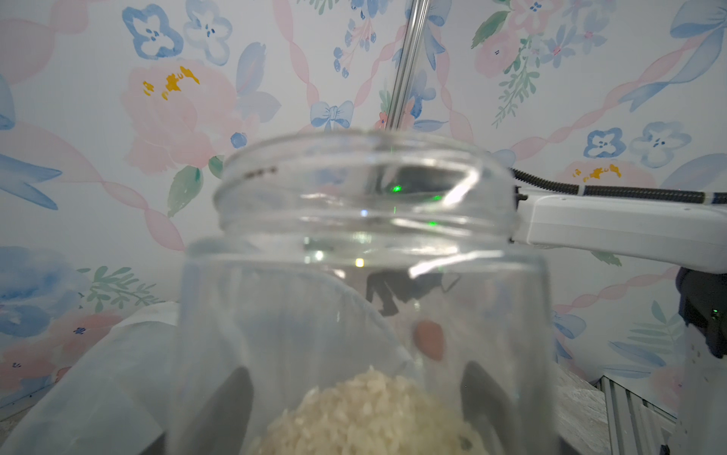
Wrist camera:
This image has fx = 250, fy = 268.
Q1. Need to know the nearer one: pixel column 218, row 159 or pixel column 343, row 26.
A1. Pixel column 218, row 159.

Q2. Who's farther from the camera here, pixel column 63, row 230 or pixel column 483, row 109?
A2. Pixel column 483, row 109.

Q3. please estimate depth for pixel column 65, row 273
A3. Roughly 36.1 centimetres.

Q4. What's the range from the camera to pixel column 201, row 149?
A4. Roughly 43.1 centimetres.

Q5. From where this photo was taken, how far away is pixel column 638, row 251?
A5. Roughly 26.6 centimetres.

Q6. how far apart pixel column 343, row 26 and pixel column 638, row 251
A6. Roughly 60.2 centimetres.

